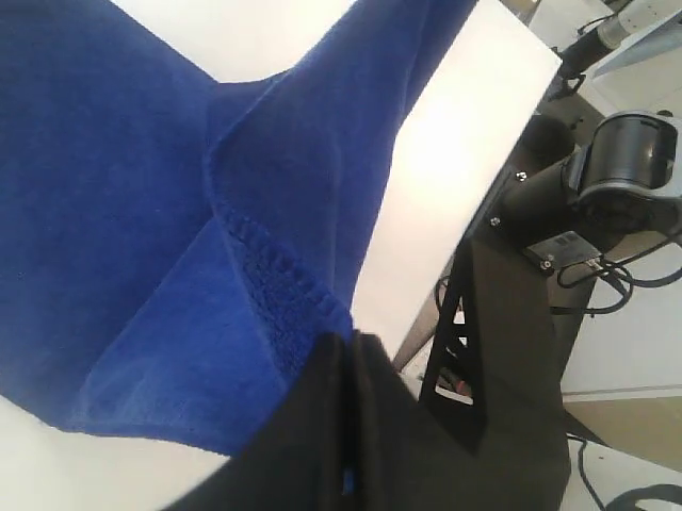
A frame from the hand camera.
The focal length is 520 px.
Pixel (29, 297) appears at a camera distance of 358 mm.
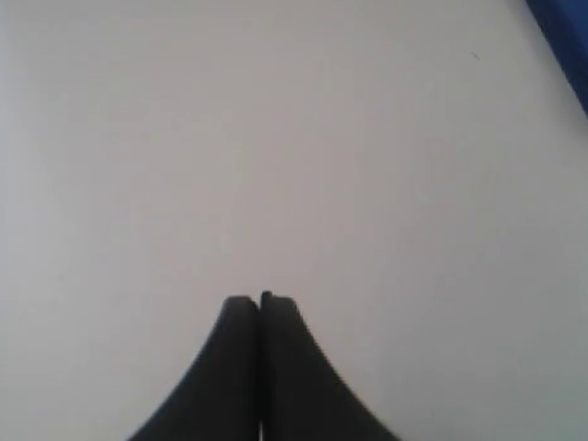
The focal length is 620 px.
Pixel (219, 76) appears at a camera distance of 386 mm.
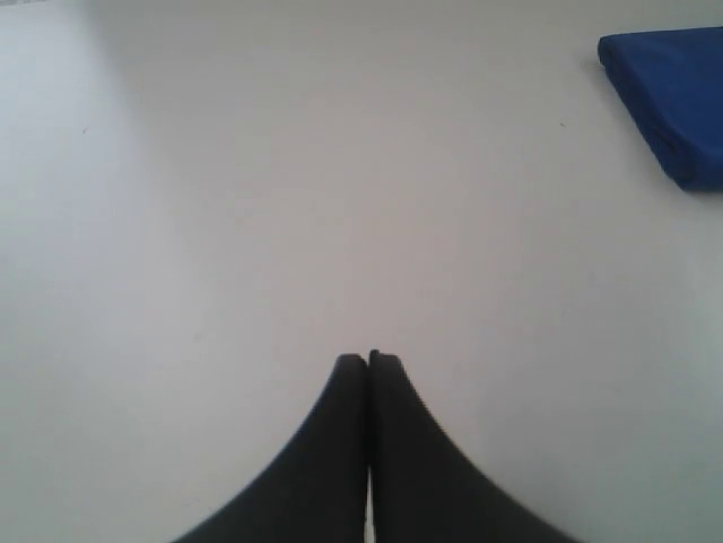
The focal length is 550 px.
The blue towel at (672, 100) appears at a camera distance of 368 mm.
